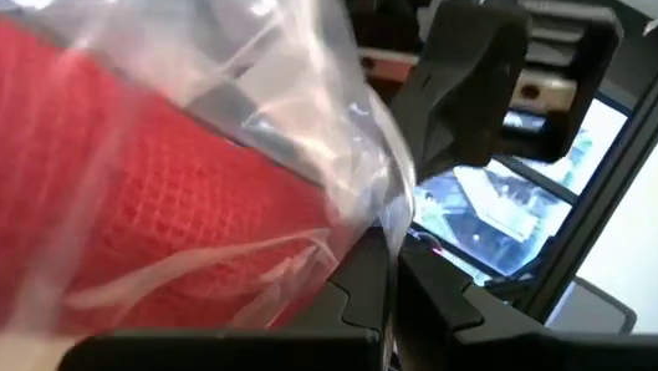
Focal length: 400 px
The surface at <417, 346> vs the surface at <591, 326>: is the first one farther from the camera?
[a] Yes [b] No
[b]
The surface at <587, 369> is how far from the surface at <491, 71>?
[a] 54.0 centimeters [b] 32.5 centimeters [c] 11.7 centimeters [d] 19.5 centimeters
[c]
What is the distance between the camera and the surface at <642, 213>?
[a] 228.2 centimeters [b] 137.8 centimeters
[a]
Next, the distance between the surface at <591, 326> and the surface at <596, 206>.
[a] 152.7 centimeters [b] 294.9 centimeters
[a]
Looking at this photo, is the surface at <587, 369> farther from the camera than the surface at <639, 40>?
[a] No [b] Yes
[a]
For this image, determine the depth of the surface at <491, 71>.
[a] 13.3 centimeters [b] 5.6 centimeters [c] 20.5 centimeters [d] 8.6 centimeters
[a]
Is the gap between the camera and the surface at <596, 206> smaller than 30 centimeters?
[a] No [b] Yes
[a]
